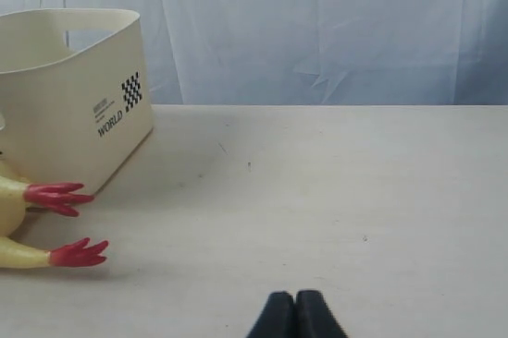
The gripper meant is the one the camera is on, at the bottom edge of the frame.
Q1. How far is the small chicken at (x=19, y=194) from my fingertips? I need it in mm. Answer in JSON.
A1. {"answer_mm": 311}

